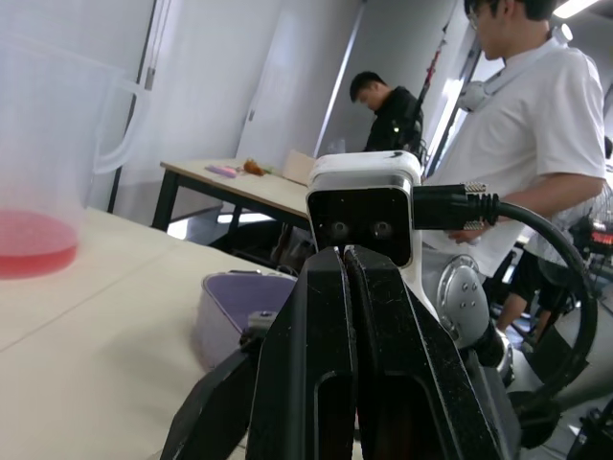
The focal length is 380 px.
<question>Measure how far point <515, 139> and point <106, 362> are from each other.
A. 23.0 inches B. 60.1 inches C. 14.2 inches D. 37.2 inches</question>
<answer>D.</answer>
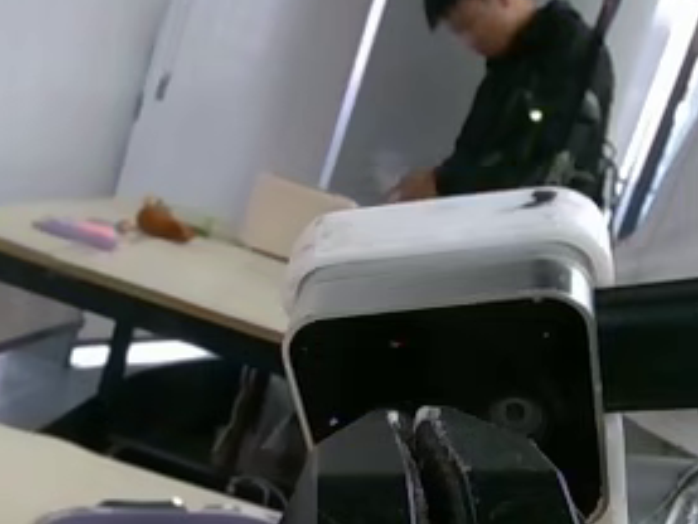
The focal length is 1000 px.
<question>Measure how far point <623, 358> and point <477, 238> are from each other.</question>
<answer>1.0 inches</answer>
